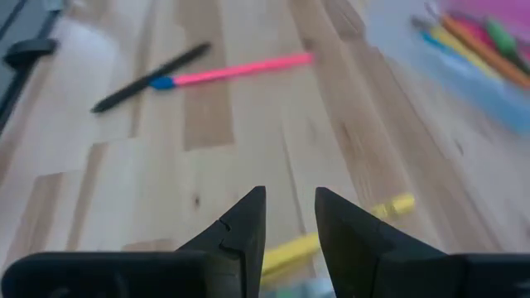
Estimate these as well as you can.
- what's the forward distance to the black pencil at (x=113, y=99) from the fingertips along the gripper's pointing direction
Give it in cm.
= 17.6
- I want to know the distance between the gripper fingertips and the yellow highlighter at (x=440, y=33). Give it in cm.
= 27.2
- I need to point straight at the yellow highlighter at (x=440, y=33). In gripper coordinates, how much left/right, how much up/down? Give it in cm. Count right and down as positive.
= (16.8, -7.2)
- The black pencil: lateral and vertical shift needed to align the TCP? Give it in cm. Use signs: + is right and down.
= (-16.5, -0.9)
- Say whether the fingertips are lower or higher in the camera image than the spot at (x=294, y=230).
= higher
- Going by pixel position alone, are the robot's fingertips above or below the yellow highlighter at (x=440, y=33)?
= below
